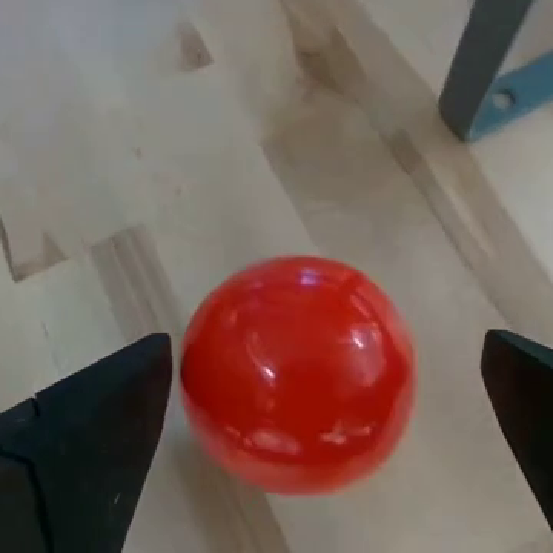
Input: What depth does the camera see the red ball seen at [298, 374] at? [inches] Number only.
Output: 4
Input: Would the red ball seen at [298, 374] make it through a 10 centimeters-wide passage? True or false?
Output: true
